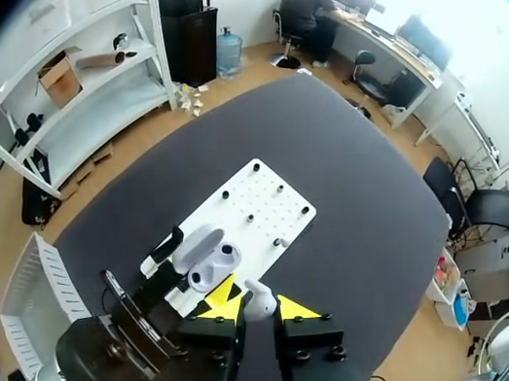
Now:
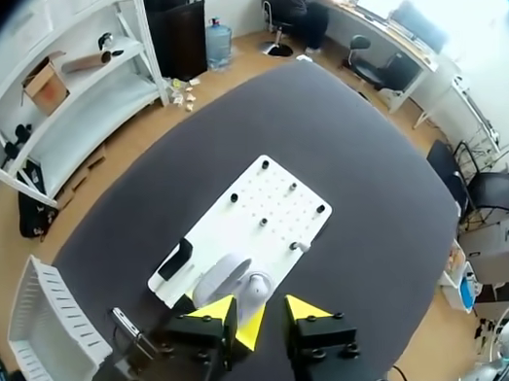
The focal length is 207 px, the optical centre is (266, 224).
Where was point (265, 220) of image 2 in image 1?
[252, 216]
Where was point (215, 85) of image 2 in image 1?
[222, 92]
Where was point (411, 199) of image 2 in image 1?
[398, 208]
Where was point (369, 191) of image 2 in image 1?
[355, 198]
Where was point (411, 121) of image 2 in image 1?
[412, 137]
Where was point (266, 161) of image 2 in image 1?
[257, 164]
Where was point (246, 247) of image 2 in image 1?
[233, 240]
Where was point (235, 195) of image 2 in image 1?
[226, 193]
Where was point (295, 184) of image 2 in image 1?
[282, 186]
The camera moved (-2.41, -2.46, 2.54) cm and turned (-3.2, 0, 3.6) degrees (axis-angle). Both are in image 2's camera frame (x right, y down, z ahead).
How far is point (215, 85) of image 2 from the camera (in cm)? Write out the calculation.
Same point in image 1: (222, 92)
Lens distortion: too large to triangulate
Estimated depth ≈ 128.9 cm
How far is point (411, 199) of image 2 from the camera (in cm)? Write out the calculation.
Same point in image 1: (398, 208)
Lens distortion: too large to triangulate
Estimated depth ≈ 39.5 cm
